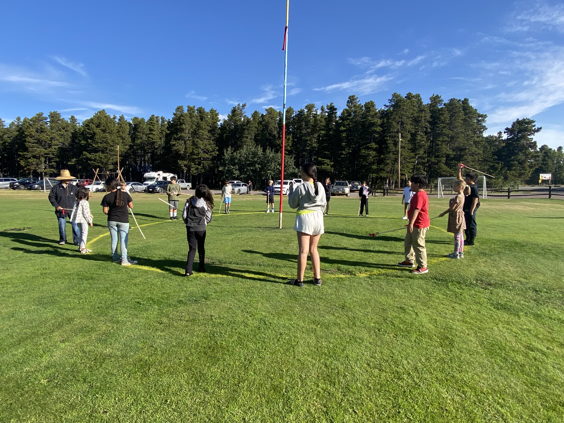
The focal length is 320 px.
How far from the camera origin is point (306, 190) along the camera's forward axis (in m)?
4.80

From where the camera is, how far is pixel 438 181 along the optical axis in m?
37.3

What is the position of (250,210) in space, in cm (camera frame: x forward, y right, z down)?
(1827, -181, -4)

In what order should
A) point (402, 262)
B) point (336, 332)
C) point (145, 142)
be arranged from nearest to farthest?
point (336, 332) → point (402, 262) → point (145, 142)

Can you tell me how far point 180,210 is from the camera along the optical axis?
18.2m

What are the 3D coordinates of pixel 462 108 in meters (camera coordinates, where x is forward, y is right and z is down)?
(62.84, 35.71, -20.35)

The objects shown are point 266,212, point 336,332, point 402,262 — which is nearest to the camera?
point 336,332

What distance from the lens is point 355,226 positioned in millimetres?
11734

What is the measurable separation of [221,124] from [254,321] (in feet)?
224

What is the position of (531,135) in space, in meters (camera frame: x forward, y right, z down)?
(65.88, 51.65, -15.74)

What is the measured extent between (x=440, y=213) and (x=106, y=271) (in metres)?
17.7

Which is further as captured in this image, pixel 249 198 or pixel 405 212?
pixel 249 198

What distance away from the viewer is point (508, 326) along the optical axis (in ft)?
12.4

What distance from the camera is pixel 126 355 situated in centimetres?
314

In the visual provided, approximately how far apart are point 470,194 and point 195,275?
6.94 metres

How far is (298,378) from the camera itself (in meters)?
2.78

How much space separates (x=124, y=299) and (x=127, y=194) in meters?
2.83

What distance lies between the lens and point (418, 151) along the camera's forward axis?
2176 inches

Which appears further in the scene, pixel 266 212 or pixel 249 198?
pixel 249 198

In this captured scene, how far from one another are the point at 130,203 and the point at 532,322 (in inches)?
279

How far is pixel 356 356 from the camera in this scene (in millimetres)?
3104

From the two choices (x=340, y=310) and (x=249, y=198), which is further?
(x=249, y=198)

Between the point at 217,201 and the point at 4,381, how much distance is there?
2339 cm
